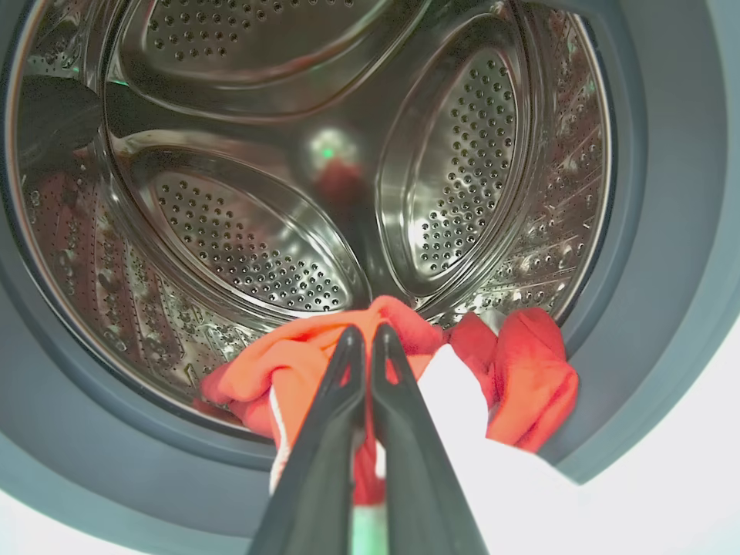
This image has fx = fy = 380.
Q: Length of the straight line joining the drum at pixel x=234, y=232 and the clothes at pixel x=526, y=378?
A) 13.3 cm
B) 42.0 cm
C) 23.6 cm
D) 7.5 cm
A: B
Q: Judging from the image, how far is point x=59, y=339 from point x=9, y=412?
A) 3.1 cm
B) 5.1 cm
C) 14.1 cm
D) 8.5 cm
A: B
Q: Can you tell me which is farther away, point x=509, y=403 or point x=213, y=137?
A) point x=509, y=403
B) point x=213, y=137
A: B
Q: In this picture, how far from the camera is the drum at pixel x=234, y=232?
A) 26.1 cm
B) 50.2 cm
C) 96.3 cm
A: B
